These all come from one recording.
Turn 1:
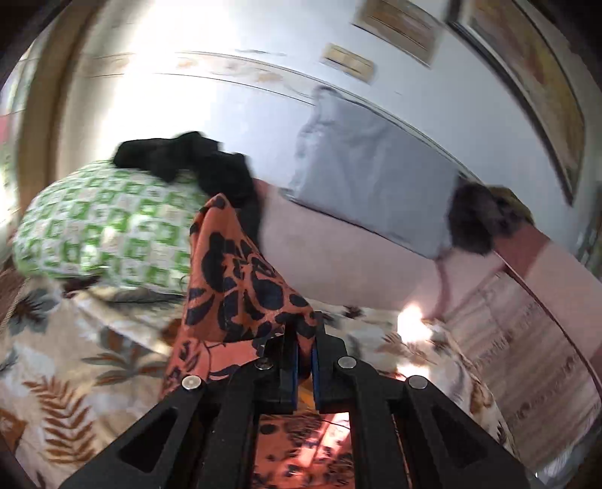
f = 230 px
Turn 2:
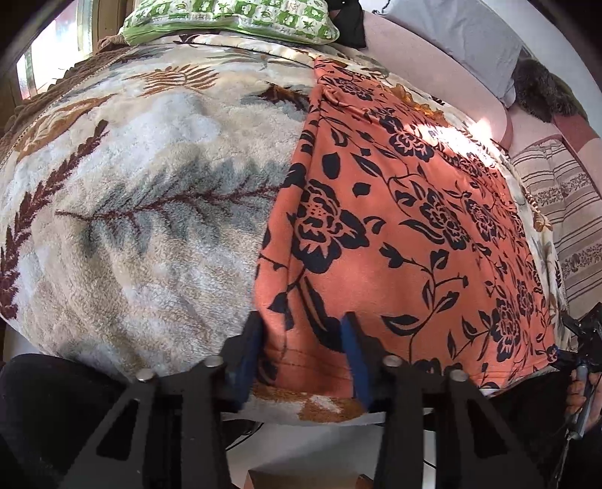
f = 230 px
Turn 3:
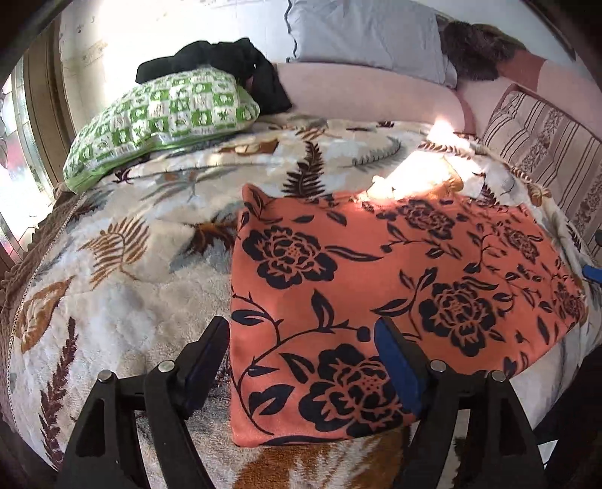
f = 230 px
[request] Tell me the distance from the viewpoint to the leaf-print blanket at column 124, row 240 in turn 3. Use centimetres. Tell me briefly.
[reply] 25.1 cm, roughly.
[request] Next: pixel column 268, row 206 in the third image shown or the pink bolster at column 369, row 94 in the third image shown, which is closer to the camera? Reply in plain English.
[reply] Should be pixel column 268, row 206 in the third image shown.
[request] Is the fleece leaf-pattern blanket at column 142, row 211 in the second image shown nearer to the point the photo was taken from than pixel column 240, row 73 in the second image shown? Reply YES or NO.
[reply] YES
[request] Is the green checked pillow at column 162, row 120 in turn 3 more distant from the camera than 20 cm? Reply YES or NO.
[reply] YES
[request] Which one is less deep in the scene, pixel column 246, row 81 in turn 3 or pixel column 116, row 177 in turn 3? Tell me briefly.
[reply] Pixel column 116, row 177 in turn 3, it seems.
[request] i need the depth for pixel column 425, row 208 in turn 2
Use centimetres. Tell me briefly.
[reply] Close to 19.4 cm.
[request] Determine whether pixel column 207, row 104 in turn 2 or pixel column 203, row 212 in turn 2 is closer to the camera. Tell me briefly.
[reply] Closer: pixel column 203, row 212 in turn 2
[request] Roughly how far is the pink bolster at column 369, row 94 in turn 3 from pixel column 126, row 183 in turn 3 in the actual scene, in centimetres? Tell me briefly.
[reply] About 65.9 cm apart.
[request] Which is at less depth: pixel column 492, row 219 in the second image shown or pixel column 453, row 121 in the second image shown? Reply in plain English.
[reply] Pixel column 492, row 219 in the second image shown, it seems.
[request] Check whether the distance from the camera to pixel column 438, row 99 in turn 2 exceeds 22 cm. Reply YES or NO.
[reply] YES
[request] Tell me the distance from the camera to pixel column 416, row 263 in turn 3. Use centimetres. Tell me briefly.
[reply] Maybe 19.4 cm.
